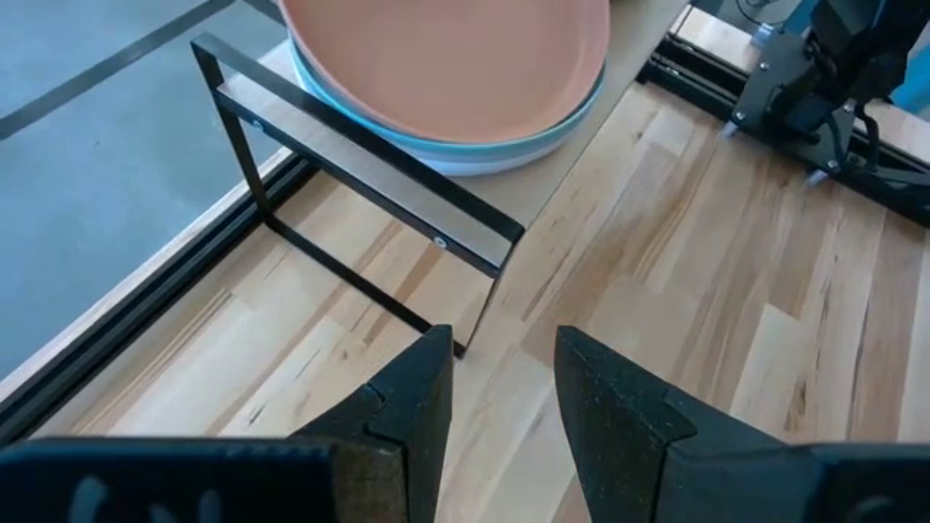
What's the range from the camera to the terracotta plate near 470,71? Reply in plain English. The range from the camera to the terracotta plate near 470,71 is 0.261 metres.
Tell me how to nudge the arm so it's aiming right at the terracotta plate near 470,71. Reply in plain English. Relative to where the gripper currently aims, the terracotta plate near 470,71 lies 0.010 metres left and 0.068 metres up.
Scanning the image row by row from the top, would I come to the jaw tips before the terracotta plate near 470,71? No.
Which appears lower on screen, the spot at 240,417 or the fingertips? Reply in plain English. The spot at 240,417 is lower in the camera image.
